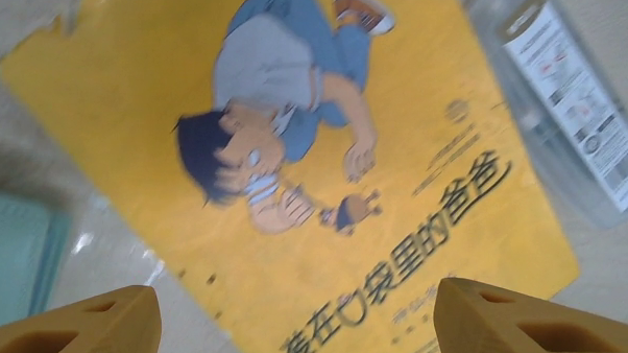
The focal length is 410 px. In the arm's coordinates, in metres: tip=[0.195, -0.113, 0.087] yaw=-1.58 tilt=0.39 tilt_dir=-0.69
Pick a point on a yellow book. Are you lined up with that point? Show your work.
Yellow book: pixel (294, 133)
Spot straight below the gripper: (251, 215)
Error right in the image ≈ 0.017 m
Error up in the image ≈ 0.031 m
Image right, in the arm's axes = (cos(yaw), sin(yaw)) = (cos(-1.58), sin(-1.58)) = (-0.009, -1.000)
Image up, in the arm's axes = (-sin(yaw), cos(yaw)) = (1.000, -0.009)
Move = error right × image right + error up × image up = 0.017 × (-0.009, -1.000) + 0.031 × (1.000, -0.009) = (0.031, -0.017) m
Target = tip + move = (0.195, -0.113) + (0.031, -0.017) = (0.226, -0.130) m
Length of the move = √(0.031² + (-0.017)²) = 0.035 m
Lined up (within 0.02 m)? 0.035 ≥ 0.02, so no
